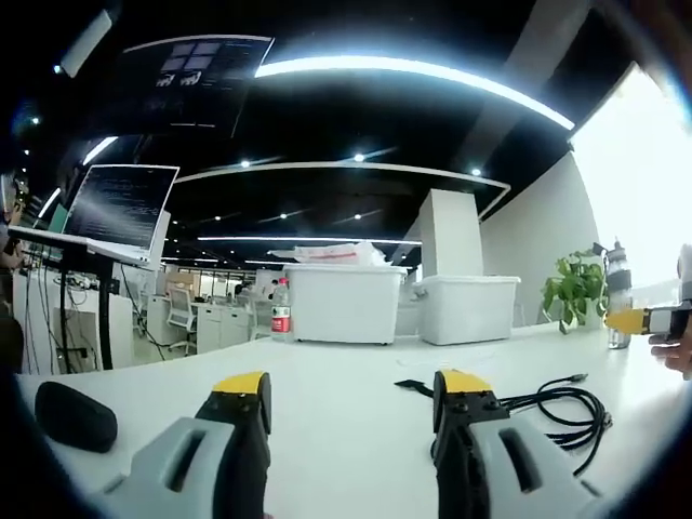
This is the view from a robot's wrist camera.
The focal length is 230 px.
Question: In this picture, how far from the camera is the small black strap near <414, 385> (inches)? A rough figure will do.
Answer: 12 in

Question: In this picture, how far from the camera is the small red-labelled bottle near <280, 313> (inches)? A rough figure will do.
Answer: 28 in

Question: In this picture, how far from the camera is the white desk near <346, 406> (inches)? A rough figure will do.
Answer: 9 in

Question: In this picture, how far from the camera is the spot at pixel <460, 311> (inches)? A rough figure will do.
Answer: 27 in

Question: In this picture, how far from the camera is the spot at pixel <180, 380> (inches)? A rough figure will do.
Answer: 9 in

